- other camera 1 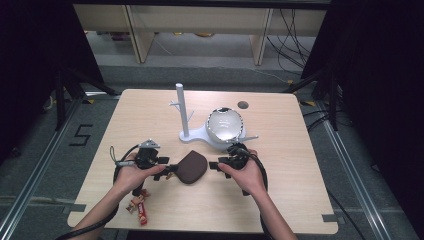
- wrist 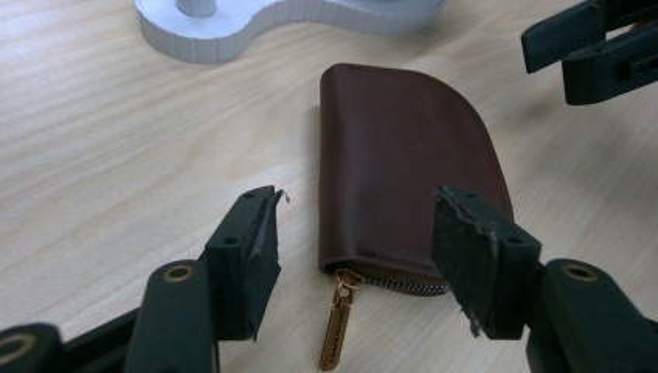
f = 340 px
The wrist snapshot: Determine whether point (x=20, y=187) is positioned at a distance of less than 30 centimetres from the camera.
Yes.
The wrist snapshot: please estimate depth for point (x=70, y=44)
Maybe 15.9 centimetres.
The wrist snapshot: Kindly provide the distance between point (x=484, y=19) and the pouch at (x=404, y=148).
Estimated: 20.3 centimetres.
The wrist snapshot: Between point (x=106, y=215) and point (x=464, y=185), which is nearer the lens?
Point (x=106, y=215) sits closer.
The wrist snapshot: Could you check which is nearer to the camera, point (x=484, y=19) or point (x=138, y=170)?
Pretty sure it's point (x=138, y=170).
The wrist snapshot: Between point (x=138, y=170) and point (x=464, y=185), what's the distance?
Best guess: 14.0 centimetres.
